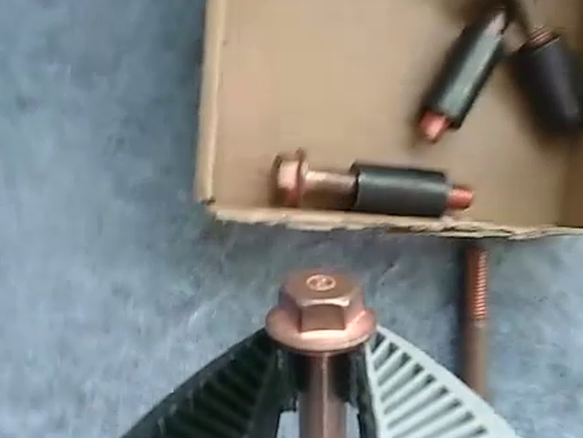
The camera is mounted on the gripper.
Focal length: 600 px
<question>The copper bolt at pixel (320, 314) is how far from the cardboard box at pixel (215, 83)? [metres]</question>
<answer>0.08</answer>
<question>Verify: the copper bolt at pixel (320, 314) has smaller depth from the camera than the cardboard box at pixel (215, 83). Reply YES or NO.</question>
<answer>YES.</answer>
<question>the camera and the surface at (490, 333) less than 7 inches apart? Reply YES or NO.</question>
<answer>NO.</answer>
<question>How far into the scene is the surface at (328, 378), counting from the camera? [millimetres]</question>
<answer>120</answer>
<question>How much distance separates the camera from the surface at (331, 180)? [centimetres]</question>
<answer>21</answer>
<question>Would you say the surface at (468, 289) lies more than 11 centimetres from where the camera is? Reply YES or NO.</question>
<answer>YES.</answer>
